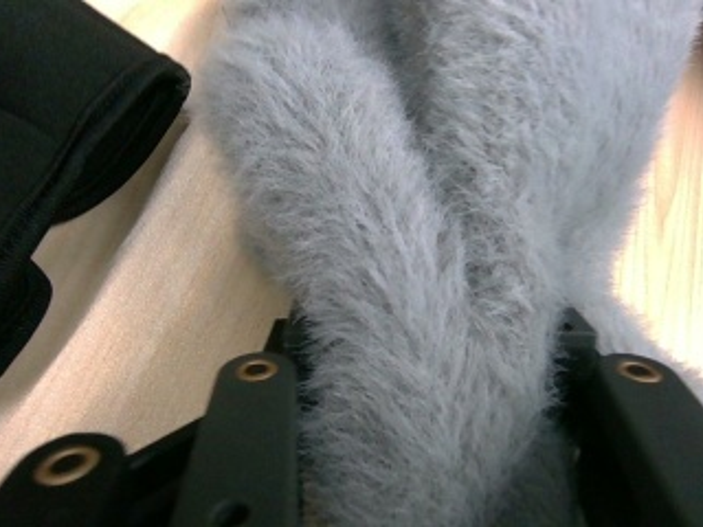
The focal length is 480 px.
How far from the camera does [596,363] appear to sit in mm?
74

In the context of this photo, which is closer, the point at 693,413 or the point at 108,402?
the point at 693,413

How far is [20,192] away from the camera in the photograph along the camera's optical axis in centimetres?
8.9

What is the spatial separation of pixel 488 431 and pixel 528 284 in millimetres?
24

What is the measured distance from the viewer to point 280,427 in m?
0.061

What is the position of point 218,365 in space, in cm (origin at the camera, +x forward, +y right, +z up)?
(10.5, -2.9, -2.2)

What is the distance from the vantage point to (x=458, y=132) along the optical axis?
76 millimetres

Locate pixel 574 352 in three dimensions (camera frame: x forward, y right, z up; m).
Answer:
(0.076, 0.037, -0.015)

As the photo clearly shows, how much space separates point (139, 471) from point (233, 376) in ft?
0.056

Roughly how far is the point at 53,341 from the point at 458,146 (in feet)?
0.282

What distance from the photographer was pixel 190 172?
11.8cm

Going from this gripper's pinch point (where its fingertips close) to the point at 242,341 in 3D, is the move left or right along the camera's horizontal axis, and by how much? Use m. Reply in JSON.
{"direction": "left", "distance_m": 0.040}

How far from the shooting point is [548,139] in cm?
7.7

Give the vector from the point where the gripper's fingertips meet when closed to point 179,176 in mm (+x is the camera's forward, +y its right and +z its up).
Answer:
(4, -57, 28)

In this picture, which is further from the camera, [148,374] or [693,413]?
[148,374]

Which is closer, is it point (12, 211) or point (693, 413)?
point (693, 413)

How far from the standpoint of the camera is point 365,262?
2.94 inches

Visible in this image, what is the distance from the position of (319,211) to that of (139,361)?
0.053 meters

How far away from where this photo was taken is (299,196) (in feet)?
0.256

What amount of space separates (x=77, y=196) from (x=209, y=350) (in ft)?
0.141

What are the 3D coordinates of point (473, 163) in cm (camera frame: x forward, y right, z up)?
(7.6, 2.0, 1.6)

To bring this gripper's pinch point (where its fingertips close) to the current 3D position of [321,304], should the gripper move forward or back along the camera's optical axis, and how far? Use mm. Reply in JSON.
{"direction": "back", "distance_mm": 37}

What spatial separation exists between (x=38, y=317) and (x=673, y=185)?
0.691 feet

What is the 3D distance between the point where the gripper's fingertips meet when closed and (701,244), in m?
0.134

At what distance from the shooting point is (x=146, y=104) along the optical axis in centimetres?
11.0
